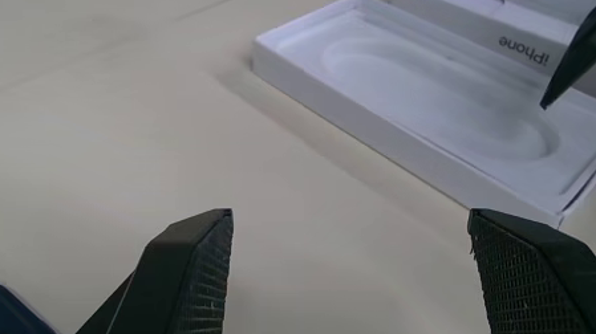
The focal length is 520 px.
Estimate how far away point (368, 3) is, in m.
0.314
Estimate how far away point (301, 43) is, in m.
0.288
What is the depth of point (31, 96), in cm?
24.0
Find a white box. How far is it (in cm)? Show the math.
Pixel: (438, 102)
Edge pixels: (274, 31), (595, 183)
Apparent size = √((595 − 274)² + (183 − 31)²) = 355 px
Real size ≈ 17.2 cm
Depth = focal length × real size / apparent size = 520 × 17.2 / 355 = 25.2 cm
